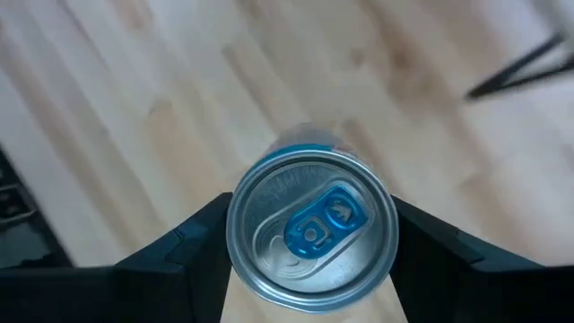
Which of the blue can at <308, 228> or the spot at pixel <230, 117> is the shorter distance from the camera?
blue can at <308, 228>
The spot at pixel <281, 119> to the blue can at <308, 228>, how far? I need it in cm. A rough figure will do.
27
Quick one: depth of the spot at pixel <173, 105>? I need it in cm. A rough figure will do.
36
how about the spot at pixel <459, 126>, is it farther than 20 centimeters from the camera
Yep.
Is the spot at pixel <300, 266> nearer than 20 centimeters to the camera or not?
Yep.
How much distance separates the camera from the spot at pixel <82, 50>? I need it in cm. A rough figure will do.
37
